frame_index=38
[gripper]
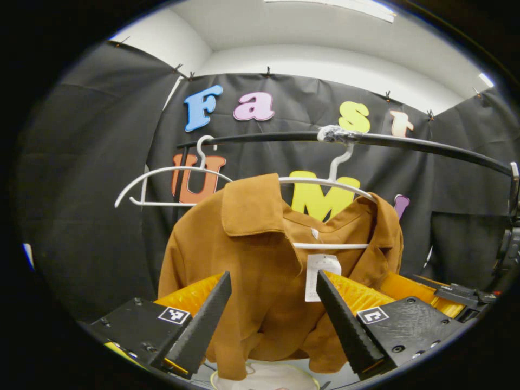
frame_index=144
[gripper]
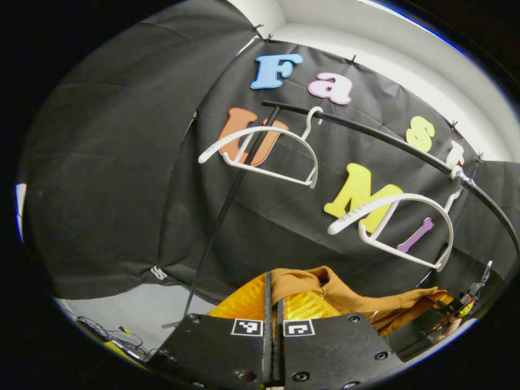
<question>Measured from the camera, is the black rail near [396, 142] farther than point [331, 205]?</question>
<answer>No.</answer>
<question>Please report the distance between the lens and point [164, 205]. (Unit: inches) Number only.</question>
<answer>34.4</answer>
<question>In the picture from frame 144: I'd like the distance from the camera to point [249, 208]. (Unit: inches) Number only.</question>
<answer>32.4</answer>
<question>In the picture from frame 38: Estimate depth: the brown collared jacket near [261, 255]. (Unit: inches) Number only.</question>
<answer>7.5</answer>
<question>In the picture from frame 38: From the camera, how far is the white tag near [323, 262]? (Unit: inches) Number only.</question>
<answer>7.7</answer>
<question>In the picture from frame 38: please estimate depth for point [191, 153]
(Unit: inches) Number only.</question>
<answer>34.2</answer>
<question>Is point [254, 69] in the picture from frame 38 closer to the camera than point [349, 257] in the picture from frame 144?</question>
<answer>No.</answer>
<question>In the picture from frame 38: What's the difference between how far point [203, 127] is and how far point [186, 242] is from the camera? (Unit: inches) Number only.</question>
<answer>27.3</answer>
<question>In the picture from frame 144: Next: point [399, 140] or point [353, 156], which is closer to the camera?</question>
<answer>point [399, 140]</answer>
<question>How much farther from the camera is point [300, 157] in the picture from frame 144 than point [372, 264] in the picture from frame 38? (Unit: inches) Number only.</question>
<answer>22.8</answer>
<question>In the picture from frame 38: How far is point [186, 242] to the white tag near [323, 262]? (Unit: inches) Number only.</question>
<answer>6.8</answer>
